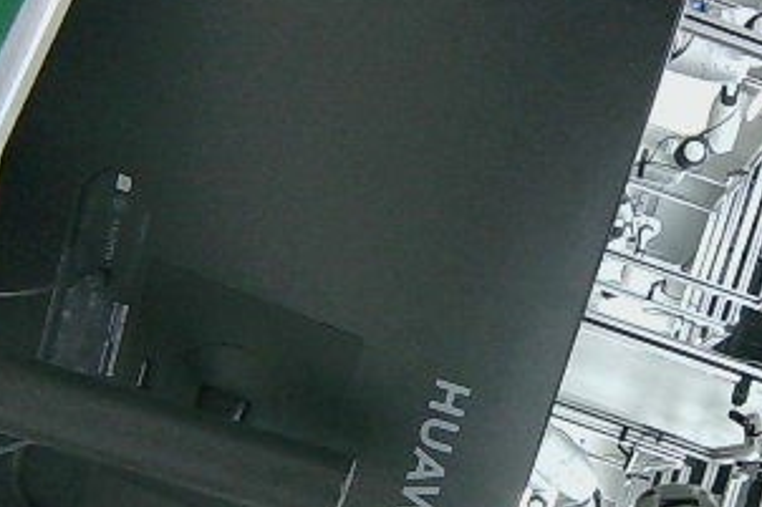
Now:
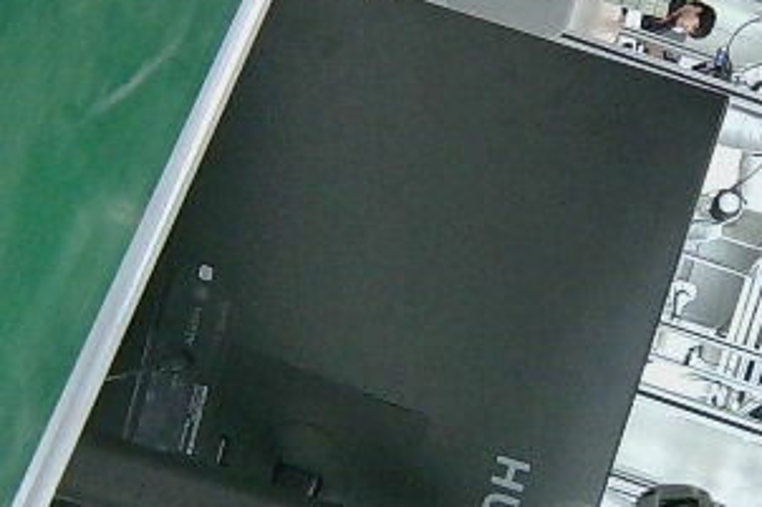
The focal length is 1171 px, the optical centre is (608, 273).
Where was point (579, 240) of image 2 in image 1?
[523, 152]
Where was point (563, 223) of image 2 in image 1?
[507, 133]
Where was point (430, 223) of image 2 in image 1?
[364, 131]
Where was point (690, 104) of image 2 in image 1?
[640, 7]
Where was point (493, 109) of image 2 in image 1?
[432, 9]
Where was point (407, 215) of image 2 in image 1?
[339, 123]
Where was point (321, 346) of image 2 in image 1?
[248, 263]
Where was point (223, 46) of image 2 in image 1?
out of view
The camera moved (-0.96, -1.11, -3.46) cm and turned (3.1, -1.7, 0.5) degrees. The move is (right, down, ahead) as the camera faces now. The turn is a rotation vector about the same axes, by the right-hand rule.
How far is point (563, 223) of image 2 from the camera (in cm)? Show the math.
Match in image 1: (507, 133)
Lens distortion: small
With the camera's turn undone = (507, 133) rotated by (-3.1, 1.7, -0.5) degrees = (541, 198)
Shift in y = 198 - 223 = -25 px
Pixels from centre = 198 - 273 = -75 px
Depth = (focal length × move down - pixels from centre × move ahead) / shift = (1171 × (-1.11) - (-75) × (-3.46)) / (-25) = (-1299.81 - 259.5) / (-25) = -1559.31 / (-25) = 62.4 cm
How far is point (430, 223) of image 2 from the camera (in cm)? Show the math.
Match in image 1: (364, 131)
Lens distortion: small
With the camera's turn undone = (364, 131) rotated by (-3.1, 1.7, -0.5) degrees = (400, 198)
Shift in x = 400 - 430 = -30 px
Pixels from centre = 400 - 608 = -208 px
Depth = (focal length × move right - pixels from centre × move ahead) / shift = (1171 × (-0.96) - (-208) × (-3.46)) / (-30) = (-1124.16 - 719.68) / (-30) = -1843.84 / (-30) = 61.5 cm
